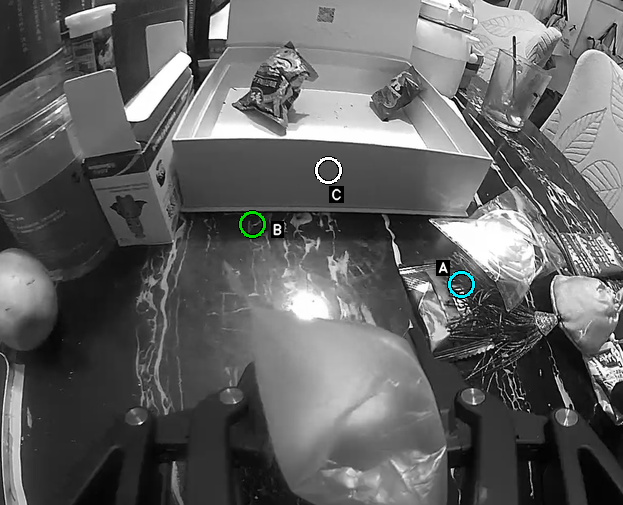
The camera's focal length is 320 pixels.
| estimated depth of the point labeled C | 20 centimetres |
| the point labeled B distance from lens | 22 centimetres |
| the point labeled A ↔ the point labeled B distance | 14 centimetres |
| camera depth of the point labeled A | 18 centimetres |
